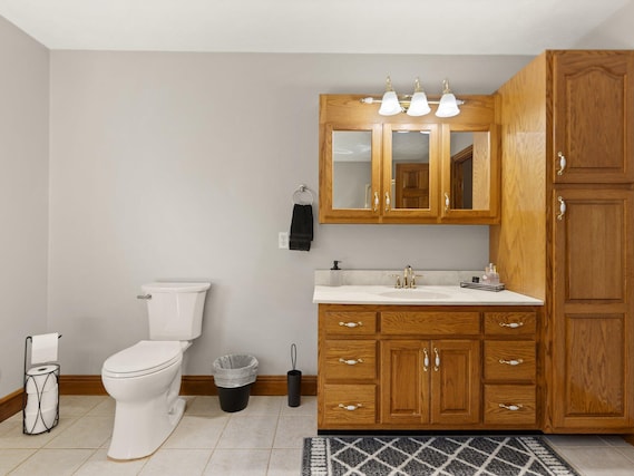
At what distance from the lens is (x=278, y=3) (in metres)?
2.23

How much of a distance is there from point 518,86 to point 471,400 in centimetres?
186

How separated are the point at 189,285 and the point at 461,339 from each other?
5.74 ft

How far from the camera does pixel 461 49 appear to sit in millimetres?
2703

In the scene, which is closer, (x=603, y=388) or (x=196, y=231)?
(x=603, y=388)

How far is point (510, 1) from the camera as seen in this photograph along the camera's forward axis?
7.15 ft

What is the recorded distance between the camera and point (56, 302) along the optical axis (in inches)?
110

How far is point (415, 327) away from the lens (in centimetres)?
214

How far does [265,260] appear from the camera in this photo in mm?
2797

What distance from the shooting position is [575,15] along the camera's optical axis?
2301 mm

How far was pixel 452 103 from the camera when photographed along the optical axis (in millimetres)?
2447

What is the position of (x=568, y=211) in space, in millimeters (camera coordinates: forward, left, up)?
(2061, -1339, 142)

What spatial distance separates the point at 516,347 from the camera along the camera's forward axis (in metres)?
2.12

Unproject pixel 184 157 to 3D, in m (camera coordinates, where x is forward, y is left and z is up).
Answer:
(2.79, 0.94, 0.57)

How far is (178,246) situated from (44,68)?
1.54 metres

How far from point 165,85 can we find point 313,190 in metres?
1.29

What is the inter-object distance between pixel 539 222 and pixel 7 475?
294cm

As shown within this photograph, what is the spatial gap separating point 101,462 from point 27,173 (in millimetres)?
1874

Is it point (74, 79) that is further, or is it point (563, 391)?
point (74, 79)

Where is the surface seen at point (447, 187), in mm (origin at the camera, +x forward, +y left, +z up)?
(2536, -851, 327)

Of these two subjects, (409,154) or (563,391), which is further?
(409,154)
